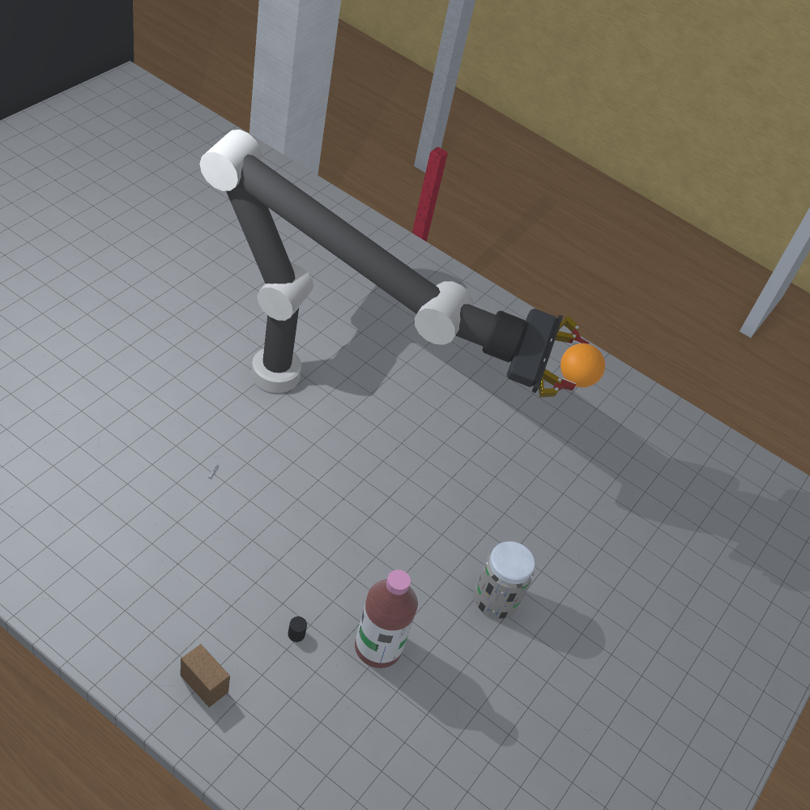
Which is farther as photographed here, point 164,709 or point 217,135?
point 217,135

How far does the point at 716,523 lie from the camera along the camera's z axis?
1.77 meters

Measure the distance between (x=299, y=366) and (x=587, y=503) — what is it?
530 mm

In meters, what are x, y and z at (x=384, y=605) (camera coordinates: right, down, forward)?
(-0.027, 0.262, 1.399)

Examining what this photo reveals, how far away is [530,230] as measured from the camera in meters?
3.63

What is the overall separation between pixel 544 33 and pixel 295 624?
2.88 meters

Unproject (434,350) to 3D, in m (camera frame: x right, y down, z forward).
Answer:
(0.053, -0.099, 1.929)

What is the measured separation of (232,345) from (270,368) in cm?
11.5

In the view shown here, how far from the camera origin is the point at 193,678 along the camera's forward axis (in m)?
1.40

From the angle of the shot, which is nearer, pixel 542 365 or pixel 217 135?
pixel 542 365

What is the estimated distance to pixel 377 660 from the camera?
58.23 inches

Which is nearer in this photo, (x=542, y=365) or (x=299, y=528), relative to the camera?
(x=542, y=365)

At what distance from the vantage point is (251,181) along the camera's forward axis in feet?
4.99

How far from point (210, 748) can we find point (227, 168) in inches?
31.06

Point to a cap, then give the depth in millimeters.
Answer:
(297, 628), 1481 millimeters

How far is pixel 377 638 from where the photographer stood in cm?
143.8

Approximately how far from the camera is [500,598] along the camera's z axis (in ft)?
5.04

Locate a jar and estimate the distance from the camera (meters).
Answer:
(505, 579), 1.505 meters

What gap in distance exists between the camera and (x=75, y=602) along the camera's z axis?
148.2 centimetres
